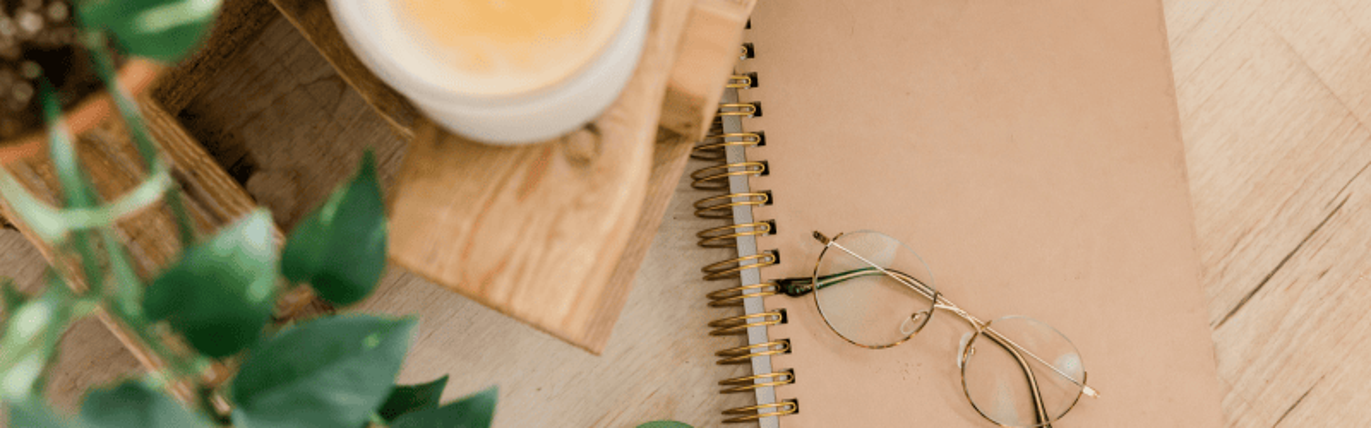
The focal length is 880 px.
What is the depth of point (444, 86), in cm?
18.1
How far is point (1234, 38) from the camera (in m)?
0.378
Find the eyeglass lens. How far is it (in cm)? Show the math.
Location: (873, 290)
Edge pixels: (823, 255), (924, 324)
Size in the image = √((924 − 823)² + (324 − 255)²) = 122 px
Actual size ≈ 4.9 cm
Depth = focal length × actual size / size in the image = 880 × 4.9 / 122 = 35.3 cm
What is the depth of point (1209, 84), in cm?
37.7
